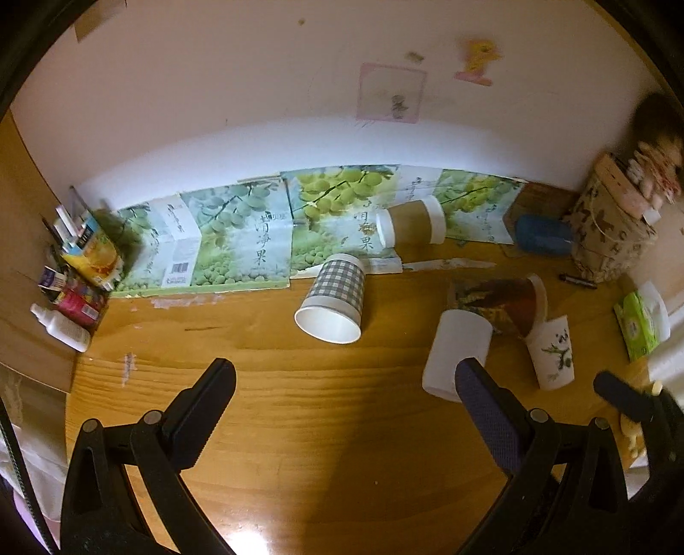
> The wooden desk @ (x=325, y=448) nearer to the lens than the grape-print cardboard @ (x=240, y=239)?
yes
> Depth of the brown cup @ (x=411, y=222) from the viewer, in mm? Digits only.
317
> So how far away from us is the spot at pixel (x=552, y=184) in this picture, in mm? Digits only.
313
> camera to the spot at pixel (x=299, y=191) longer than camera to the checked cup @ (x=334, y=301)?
yes
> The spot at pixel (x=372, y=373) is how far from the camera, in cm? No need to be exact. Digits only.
28
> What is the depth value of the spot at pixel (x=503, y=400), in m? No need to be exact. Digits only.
0.07
